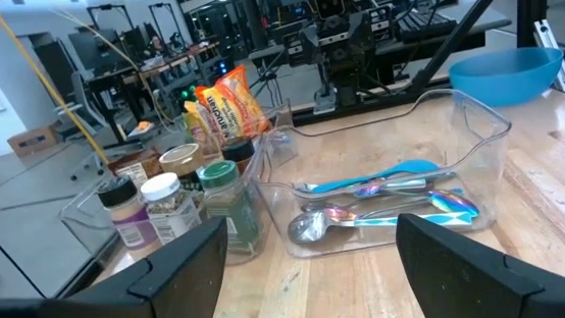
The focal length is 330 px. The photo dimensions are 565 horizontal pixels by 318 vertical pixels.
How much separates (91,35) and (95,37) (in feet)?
0.153

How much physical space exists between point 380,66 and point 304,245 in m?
0.801

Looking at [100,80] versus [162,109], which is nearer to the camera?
[100,80]

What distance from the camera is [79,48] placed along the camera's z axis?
382.7 centimetres

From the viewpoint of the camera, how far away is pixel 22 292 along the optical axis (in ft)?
6.656

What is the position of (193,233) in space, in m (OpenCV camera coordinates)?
(-0.024, 0.020, 0.089)

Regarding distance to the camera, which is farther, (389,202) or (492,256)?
(389,202)

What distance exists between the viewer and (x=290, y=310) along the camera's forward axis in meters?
0.307

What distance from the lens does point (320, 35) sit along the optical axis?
1.848 feet

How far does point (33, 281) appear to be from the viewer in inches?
82.61

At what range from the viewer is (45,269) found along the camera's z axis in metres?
2.199

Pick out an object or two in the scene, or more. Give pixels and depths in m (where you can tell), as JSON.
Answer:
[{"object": "blue spoon", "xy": [389, 172]}, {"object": "jars", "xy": [170, 210], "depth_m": 0.382}, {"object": "bin", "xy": [485, 143], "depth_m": 0.281}]

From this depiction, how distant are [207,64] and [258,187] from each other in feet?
15.909

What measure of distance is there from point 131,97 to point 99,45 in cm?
70.6

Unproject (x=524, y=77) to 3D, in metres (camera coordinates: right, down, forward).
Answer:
(0.387, -0.129, 0.529)

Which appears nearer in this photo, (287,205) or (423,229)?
(423,229)

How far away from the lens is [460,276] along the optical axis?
0.245 feet

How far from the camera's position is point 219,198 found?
1.207ft
